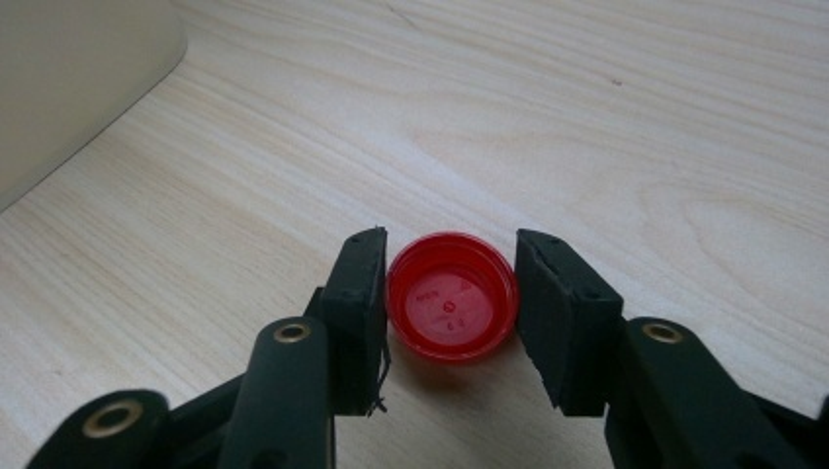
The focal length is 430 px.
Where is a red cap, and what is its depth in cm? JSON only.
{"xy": [450, 282], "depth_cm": 9.7}
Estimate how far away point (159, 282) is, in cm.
12.5
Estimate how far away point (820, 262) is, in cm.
11.3
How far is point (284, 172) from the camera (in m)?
0.142
